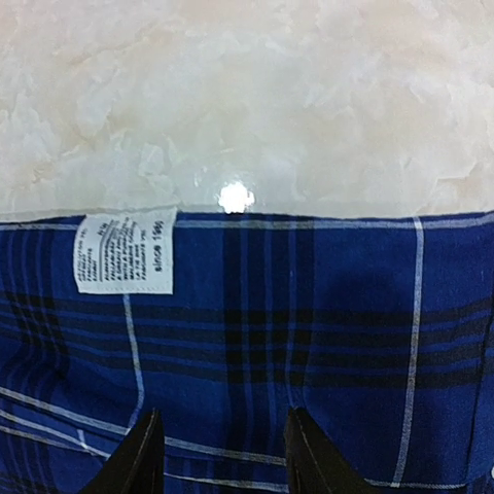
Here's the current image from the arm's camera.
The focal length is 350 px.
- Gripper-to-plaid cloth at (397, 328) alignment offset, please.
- That's 7.1 centimeters right and 0.3 centimeters up.
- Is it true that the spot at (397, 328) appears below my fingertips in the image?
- No.
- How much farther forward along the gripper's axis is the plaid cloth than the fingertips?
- Looks like 3.8 centimeters.
